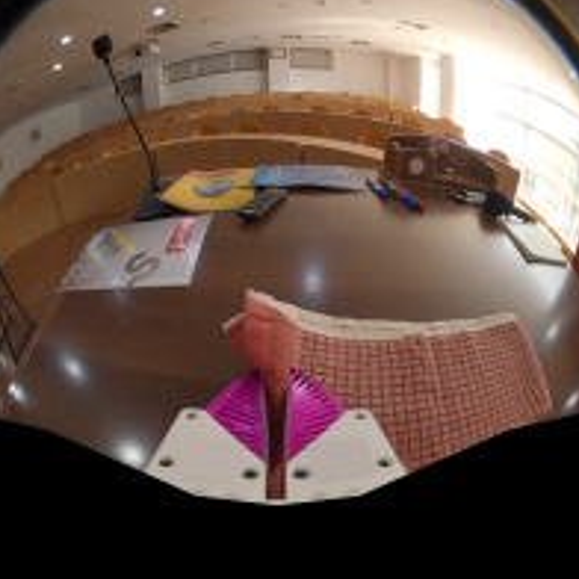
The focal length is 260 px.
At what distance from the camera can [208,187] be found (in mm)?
581

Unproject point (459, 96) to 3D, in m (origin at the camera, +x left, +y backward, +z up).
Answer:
(-3.640, -3.197, 3.880)

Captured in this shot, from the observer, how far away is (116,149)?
2.895 metres

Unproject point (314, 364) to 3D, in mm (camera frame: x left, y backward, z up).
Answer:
(-24, -235, -71)

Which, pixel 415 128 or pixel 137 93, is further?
pixel 137 93

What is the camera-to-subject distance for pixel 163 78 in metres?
4.545

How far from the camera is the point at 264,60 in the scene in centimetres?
465.2

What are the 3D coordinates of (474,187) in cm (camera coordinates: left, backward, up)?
(-57.7, -59.4, 29.8)

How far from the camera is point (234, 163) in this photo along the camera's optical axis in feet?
6.891

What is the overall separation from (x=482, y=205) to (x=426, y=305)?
1.728ft

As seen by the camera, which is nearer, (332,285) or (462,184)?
(332,285)

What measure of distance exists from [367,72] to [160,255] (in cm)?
748.1

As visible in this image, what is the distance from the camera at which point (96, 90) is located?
12.730ft

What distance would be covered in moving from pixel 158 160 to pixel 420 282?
9.574 ft

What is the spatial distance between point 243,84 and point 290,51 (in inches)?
62.28

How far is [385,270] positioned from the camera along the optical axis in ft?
1.152

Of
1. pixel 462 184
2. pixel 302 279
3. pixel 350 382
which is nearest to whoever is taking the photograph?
pixel 350 382

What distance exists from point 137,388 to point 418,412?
0.266m

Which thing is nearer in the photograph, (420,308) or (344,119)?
(420,308)

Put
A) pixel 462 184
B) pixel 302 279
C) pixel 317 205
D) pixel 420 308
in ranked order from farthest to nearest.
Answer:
pixel 462 184 > pixel 317 205 > pixel 302 279 > pixel 420 308

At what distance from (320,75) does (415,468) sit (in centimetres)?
736.6

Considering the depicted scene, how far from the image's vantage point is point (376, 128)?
2.386 metres

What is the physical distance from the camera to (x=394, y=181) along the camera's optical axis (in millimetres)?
604
